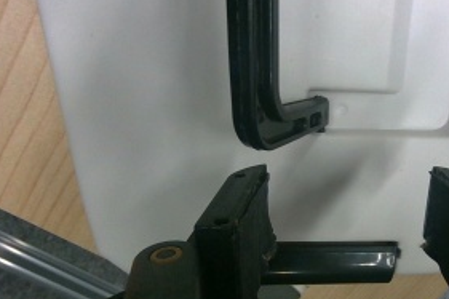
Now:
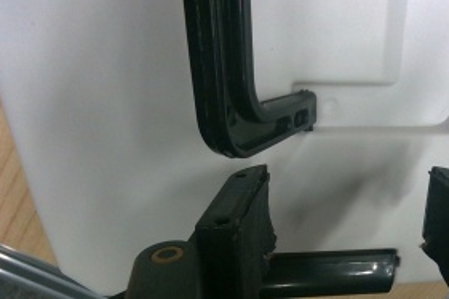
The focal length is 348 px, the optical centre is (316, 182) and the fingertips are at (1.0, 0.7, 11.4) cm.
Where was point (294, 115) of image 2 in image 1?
[310, 117]
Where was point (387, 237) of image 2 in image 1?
[389, 230]
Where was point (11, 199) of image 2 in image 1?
[54, 187]
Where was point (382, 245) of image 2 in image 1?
[384, 237]
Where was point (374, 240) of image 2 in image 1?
[377, 233]
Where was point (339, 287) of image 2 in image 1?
[342, 276]
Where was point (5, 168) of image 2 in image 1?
[51, 159]
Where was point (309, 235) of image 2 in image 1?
[315, 226]
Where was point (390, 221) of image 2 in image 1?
[392, 215]
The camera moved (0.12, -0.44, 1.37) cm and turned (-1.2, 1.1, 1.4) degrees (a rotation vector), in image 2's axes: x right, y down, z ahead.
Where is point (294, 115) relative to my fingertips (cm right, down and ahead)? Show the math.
Match in image 1: (310, 117)
Lens distortion: small
Corrected for the turn = (310, 117) rotated by (1.2, -1.1, -1.4) degrees = (302, 110)
Shift in x = 302 - 294 = 8 px, too small to triangulate
Estimated depth ≈ 9.2 cm
Right of the camera = (x - centre x) × depth / focal length = (294 - 316) × 9.2 / 348 = -0.6 cm
Down from the camera = (y - centre y) × depth / focal length = (115 - 182) × 9.2 / 348 = -1.8 cm
From the fingertips = (right, down, depth) - fingertips = (-0.6, -1.8, 9.2) - (1.0, 0.7, 11.4) = (-1.6, -2.5, -2.2) cm
Between the fingers? no
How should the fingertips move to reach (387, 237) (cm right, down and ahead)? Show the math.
Match in image 1: (389, 230)
Lens distortion: small
Corrected for the turn = (389, 230) rotated by (1.2, -1.1, -1.4) degrees = (383, 221)
Shift in y = 221 - 237 = -16 px
Pixels from centre = 221 - 182 = 39 px
Depth = (focal length × move down - pixels from centre × move ahead) / shift = (348 × (-0.44) - 39 × 1.37) / (-16) = (-153.12 - 53.43) / (-16) = -206.55 / (-16) = 12.9 cm
Right of the camera = (x - centre x) × depth / focal length = (387 - 316) × 12.9 / 348 = 2.6 cm
Down from the camera = (y - centre y) × depth / focal length = (237 - 182) × 12.9 / 348 = 2.0 cm
From the fingertips = (right, down, depth) - fingertips = (2.6, 2.0, 12.9) - (1.0, 0.7, 11.4) = (1.6, 1.3, 1.5) cm
Between the fingers? maybe
